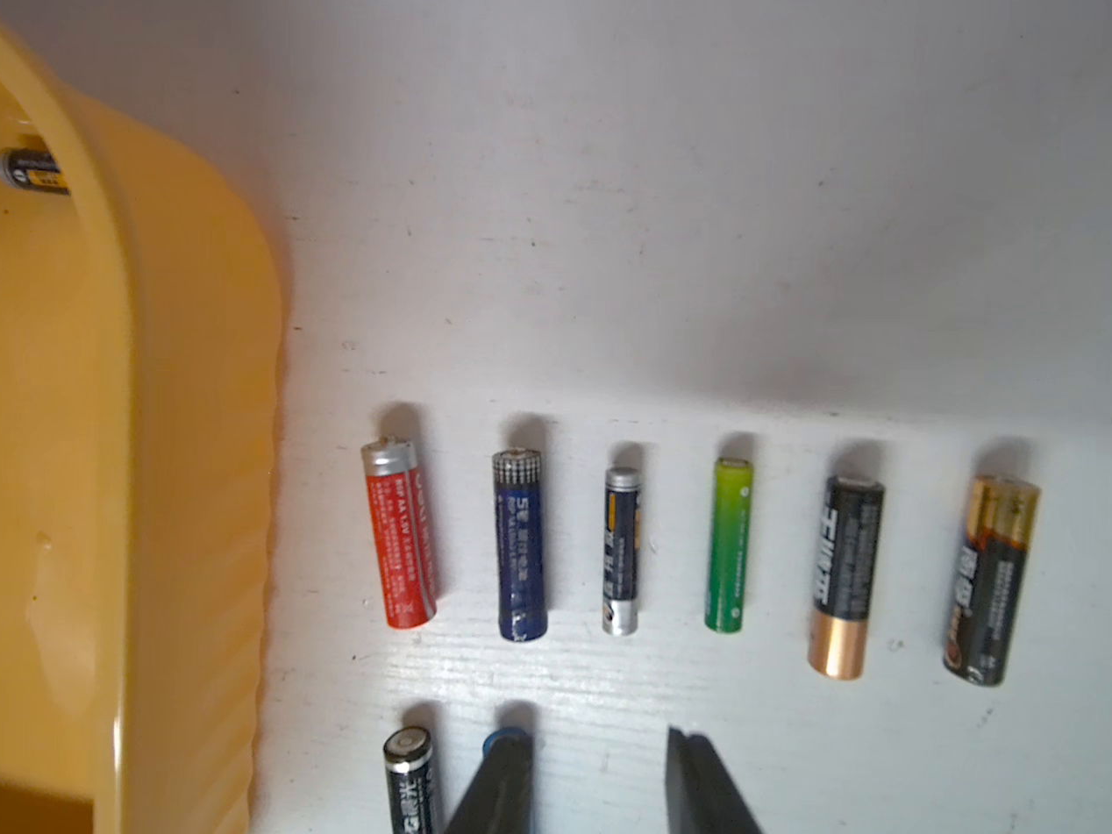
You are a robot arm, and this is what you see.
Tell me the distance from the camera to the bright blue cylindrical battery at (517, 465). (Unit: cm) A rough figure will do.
15 cm
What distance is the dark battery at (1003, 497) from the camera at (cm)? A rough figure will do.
14 cm
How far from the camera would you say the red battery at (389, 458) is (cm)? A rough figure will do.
15 cm
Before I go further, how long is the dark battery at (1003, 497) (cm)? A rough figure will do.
5 cm
